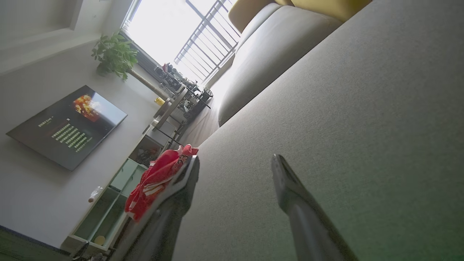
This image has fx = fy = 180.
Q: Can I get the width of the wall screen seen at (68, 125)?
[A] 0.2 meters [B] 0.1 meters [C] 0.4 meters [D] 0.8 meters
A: [D]
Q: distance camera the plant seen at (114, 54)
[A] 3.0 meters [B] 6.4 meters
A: [A]
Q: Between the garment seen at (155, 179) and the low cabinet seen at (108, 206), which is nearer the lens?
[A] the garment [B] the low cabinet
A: [A]
